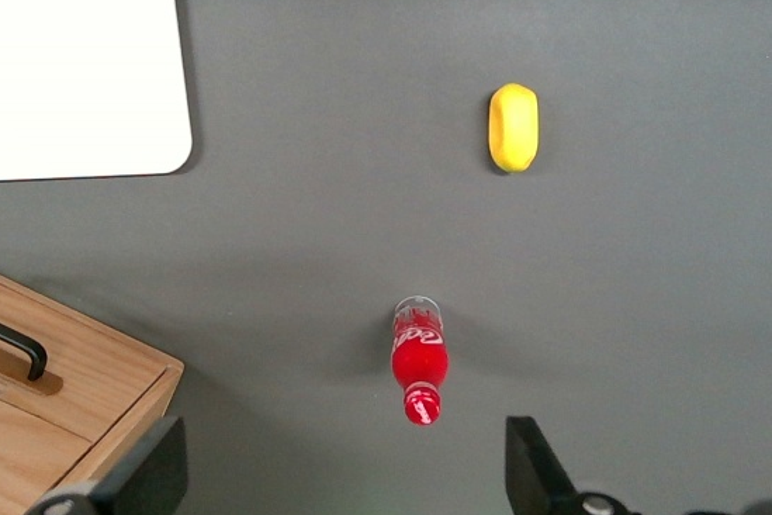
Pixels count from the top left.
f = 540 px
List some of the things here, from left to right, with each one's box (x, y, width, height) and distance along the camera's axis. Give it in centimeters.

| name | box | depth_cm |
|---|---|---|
| red bottle | [391, 297, 58, 128] | 46.6 |
| yellow soap bar | [489, 83, 50, 89] | 50.0 |

